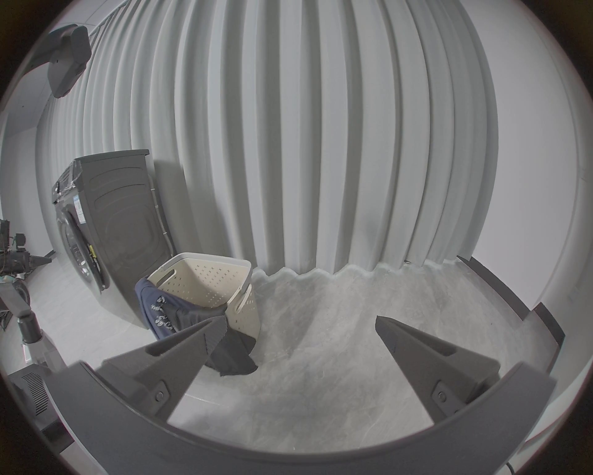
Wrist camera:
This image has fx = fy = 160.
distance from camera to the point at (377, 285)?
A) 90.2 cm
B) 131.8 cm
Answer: A
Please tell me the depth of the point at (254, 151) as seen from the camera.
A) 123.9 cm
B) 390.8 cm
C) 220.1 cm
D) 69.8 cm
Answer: D
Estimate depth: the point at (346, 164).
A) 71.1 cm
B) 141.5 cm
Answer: A
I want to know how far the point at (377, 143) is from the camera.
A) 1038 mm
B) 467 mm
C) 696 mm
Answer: C
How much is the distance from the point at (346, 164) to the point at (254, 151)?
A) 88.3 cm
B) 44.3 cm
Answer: B
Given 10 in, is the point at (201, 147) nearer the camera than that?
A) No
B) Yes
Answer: A
